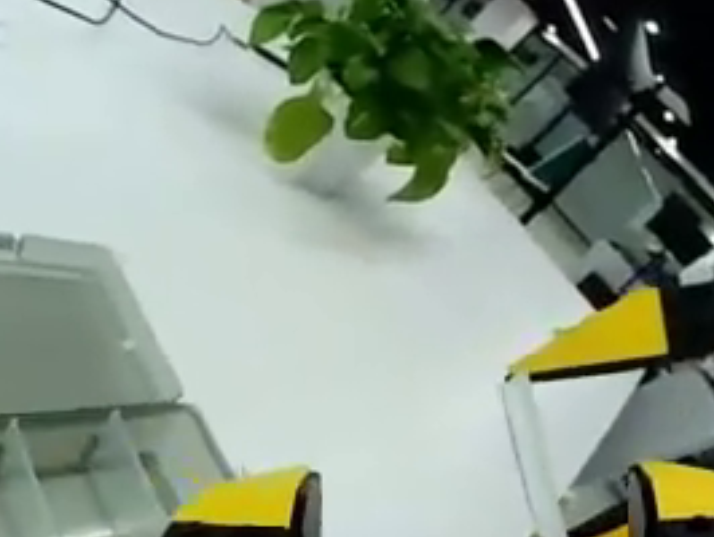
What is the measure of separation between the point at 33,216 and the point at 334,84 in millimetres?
407

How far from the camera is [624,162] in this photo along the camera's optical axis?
5141mm

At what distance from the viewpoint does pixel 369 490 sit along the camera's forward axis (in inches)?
15.87

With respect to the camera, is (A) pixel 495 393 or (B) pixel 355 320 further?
(A) pixel 495 393

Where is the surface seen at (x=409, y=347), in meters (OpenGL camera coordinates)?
(0.056, -0.088, -0.623)

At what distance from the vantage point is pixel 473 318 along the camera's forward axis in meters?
0.847

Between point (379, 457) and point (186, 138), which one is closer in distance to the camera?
point (379, 457)

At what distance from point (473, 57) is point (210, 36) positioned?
18.51 inches

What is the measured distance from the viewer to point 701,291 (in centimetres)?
14.8

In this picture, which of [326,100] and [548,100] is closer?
[326,100]

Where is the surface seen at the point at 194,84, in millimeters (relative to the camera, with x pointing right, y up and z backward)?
(-221, 233, -697)

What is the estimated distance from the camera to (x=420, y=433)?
0.507 metres

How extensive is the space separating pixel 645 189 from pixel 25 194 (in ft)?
18.477

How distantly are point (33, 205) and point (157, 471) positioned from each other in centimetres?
20.1

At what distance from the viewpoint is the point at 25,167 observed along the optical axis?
14.39 inches

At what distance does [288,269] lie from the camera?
558 mm

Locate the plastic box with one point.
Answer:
[25, 430]

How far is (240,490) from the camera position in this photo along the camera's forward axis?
10.0 cm
